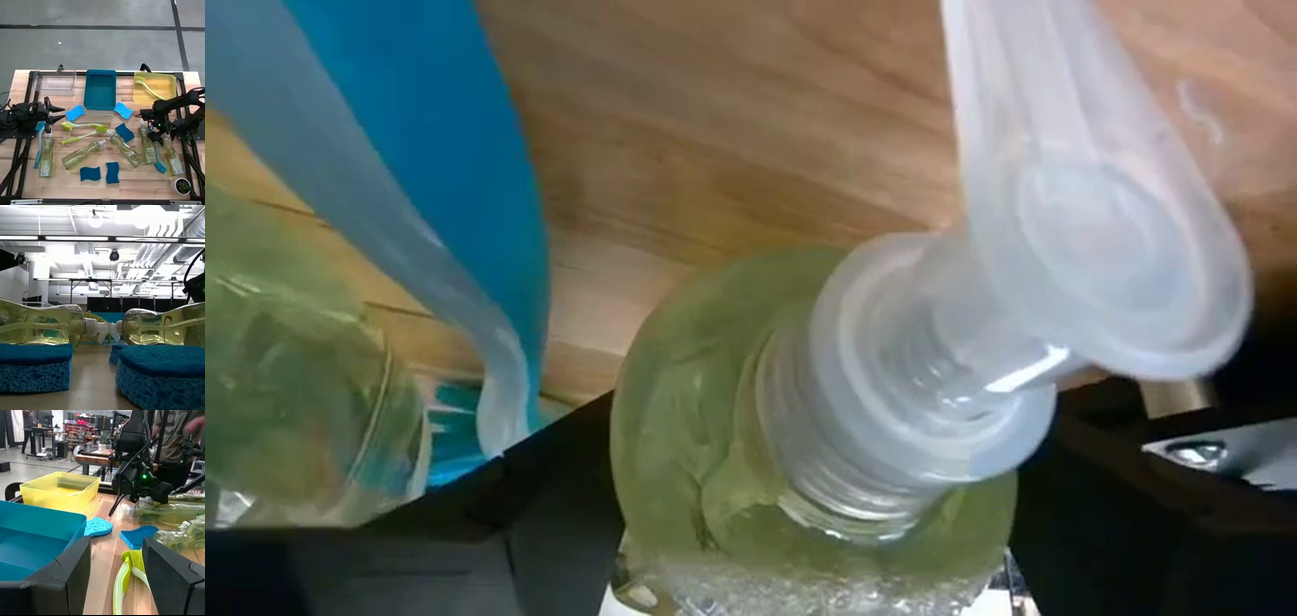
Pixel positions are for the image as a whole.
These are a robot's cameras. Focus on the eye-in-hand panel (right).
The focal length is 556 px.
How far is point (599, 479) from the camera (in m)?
0.08
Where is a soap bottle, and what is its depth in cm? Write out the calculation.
Pixel: (801, 447)
Opposite edges: (658, 584), (1158, 109)
Apparent size = sqrt((1158 - 658)^2 + (584 - 109)^2) = 690 px
Physical size: about 8.6 cm
Distance = focal length * physical size / apparent size = 556 * 8.6 / 690 = 6.9 cm
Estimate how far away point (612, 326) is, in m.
0.13
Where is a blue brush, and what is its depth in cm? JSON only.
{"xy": [462, 188], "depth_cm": 7.4}
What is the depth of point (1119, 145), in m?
0.06
